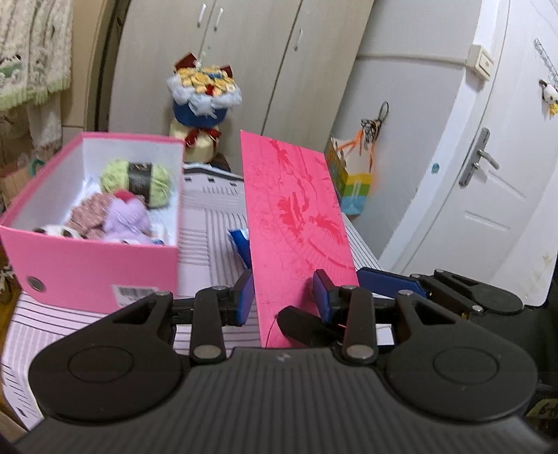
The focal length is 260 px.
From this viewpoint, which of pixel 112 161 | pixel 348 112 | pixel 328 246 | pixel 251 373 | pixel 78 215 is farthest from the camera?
pixel 348 112

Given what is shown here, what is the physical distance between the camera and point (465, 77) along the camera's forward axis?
0.543 m

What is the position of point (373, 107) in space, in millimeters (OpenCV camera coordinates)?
(387, -452, 984)

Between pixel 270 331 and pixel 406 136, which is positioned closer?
pixel 270 331

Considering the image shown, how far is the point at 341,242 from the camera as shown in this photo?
0.197 meters

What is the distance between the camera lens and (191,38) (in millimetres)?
817

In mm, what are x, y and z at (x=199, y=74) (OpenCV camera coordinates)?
(-271, -466, 741)

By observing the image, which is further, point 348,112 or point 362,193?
point 348,112

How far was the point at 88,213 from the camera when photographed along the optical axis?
0.931 feet

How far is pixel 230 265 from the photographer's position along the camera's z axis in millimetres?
373

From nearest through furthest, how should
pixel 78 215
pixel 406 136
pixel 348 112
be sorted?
1. pixel 78 215
2. pixel 406 136
3. pixel 348 112

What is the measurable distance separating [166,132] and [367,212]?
896mm

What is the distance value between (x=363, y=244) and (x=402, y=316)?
0.490m

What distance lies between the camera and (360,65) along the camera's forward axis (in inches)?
43.34

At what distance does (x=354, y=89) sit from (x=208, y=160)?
30.63 inches

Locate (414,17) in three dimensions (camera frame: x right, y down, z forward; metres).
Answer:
(0.531, -0.790, 0.713)

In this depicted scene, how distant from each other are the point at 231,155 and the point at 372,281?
3.550ft

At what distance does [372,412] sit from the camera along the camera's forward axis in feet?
0.128

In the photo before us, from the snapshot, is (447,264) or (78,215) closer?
(78,215)

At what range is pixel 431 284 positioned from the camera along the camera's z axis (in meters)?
0.156

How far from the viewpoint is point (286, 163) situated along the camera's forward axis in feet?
0.700

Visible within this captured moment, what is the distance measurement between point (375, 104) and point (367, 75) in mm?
194

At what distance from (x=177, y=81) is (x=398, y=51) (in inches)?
33.39
